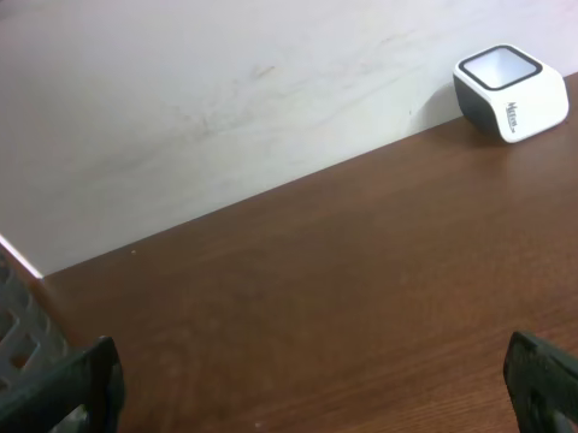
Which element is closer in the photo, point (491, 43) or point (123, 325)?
point (123, 325)

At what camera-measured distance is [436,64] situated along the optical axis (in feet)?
1.804

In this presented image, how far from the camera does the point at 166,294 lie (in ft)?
1.636

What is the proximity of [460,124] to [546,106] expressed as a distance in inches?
5.16

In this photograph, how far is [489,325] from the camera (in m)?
0.271

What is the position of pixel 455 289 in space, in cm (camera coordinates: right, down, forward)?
(13.7, 6.0, 31.1)

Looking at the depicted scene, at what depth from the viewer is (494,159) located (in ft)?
1.464

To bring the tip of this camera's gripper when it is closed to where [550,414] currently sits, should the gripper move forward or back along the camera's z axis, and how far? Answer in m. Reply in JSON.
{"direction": "back", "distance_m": 0.023}

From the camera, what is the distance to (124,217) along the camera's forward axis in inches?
27.15

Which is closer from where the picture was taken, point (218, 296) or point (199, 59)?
point (218, 296)

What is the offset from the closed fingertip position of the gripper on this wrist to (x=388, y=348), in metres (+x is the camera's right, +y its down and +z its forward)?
(0.070, 0.066, 0.197)

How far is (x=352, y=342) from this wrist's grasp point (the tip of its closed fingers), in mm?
231

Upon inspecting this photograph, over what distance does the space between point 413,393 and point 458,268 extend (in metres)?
0.123

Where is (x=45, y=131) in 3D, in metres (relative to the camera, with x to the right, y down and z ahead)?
(-0.372, -0.130, 0.621)

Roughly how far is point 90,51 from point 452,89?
521mm

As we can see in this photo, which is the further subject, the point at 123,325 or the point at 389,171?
the point at 389,171

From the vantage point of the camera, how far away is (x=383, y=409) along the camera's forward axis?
25.3 centimetres

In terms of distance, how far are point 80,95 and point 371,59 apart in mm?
429

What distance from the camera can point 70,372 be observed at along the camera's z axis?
83 millimetres

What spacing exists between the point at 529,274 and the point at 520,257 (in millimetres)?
21

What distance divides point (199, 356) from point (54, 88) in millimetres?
462

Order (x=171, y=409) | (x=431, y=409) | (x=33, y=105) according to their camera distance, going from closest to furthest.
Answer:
(x=431, y=409), (x=171, y=409), (x=33, y=105)

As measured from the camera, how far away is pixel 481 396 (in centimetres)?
23.2

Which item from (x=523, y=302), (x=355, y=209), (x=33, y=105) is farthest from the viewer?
(x=33, y=105)

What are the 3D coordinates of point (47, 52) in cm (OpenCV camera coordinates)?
(-33.7, -23.0, 56.7)

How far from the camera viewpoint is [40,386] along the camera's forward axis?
0.247 feet

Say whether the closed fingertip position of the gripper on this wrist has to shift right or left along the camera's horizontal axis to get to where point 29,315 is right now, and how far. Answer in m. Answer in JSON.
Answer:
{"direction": "left", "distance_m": 0.191}
